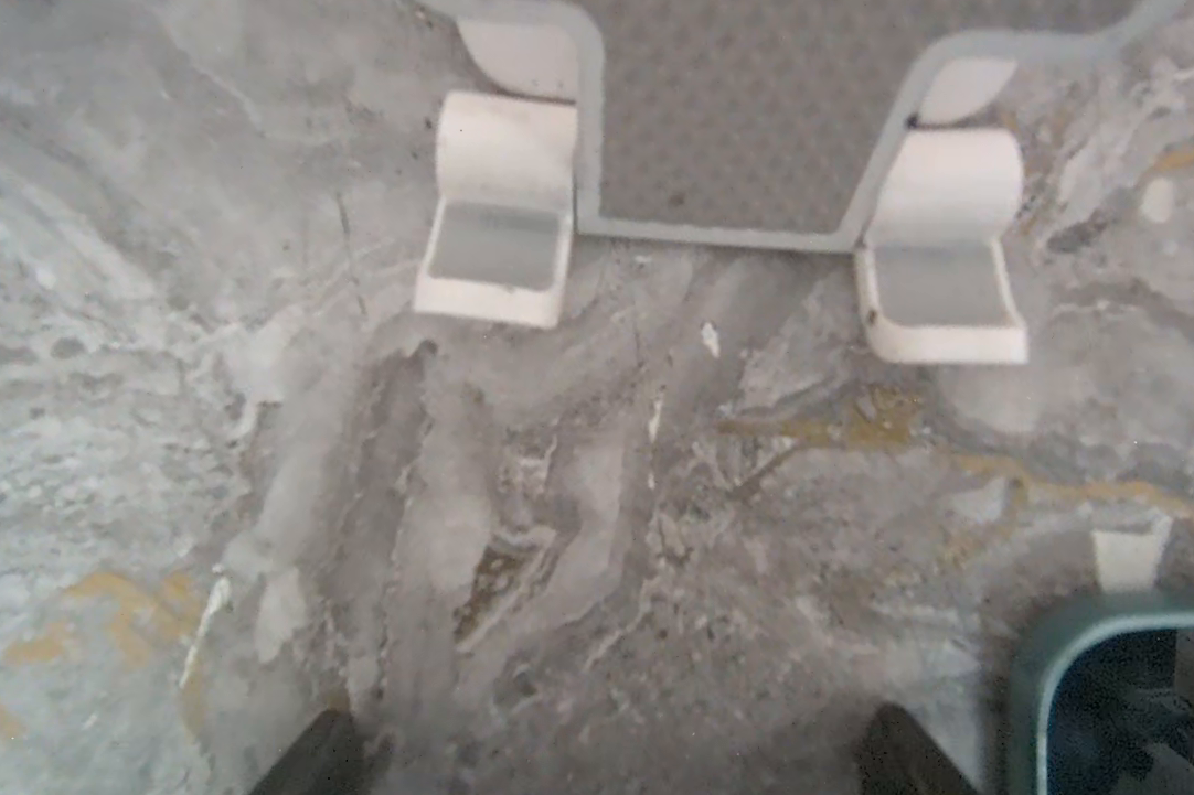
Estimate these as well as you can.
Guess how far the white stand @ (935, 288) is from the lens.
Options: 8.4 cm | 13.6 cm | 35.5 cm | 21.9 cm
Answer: 8.4 cm
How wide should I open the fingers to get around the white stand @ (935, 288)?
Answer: 1.7 cm
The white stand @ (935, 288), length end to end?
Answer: 2.4 cm
